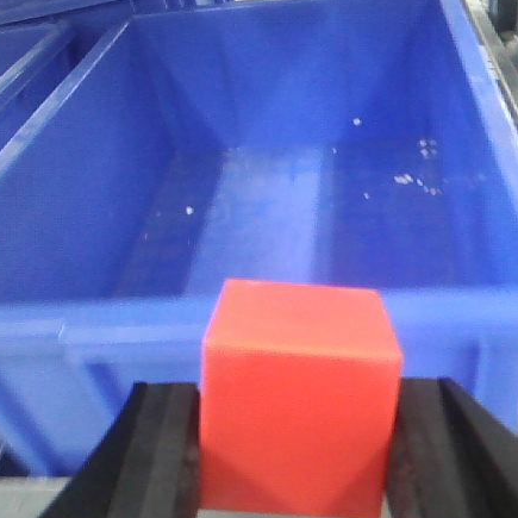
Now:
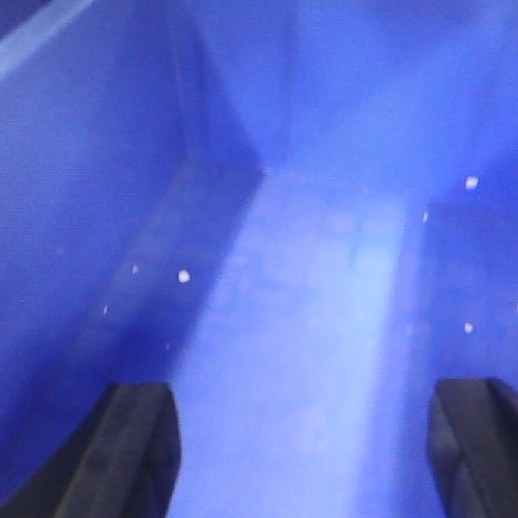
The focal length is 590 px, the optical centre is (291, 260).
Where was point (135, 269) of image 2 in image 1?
[158, 214]
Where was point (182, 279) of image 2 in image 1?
[189, 212]
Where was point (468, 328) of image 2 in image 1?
[367, 196]
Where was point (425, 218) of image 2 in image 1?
[335, 151]
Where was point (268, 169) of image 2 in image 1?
[230, 148]
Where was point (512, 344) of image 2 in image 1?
[393, 198]
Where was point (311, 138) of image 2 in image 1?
[251, 119]
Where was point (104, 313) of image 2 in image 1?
[145, 237]
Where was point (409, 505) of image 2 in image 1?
[339, 278]
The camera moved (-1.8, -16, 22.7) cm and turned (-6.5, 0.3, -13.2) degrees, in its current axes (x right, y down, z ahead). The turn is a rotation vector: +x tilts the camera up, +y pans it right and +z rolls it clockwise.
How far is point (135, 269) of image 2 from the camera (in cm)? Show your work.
In image 1: (158, 214)
Lens distortion: small
Without the rotation = (158, 214) rotated by (6.5, -0.3, 13.2) degrees = (174, 116)
Shift in y = 116 - 269 = -153 px
Pixels from centre = 116 - 260 = -144 px
Depth = (focal length * move down - pixels from centre * move ahead) / shift = (590 * (-16) - (-144) * 22.7) / (-153) = (-9440 - (-3268.8)) / (-153) = -6171.2 / (-153) = 40.3 cm
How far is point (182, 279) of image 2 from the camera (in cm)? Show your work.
In image 1: (189, 212)
Lens distortion: small
Without the rotation = (189, 212) rotated by (6.5, -0.3, 13.2) degrees = (206, 121)
Shift in y = 121 - 279 = -158 px
Pixels from centre = 121 - 260 = -139 px
Depth = (focal length * move down - pixels from centre * move ahead) / shift = (590 * (-16) - (-139) * 22.7) / (-158) = (-9440 - (-3155.3)) / (-158) = -6284.7 / (-158) = 39.8 cm
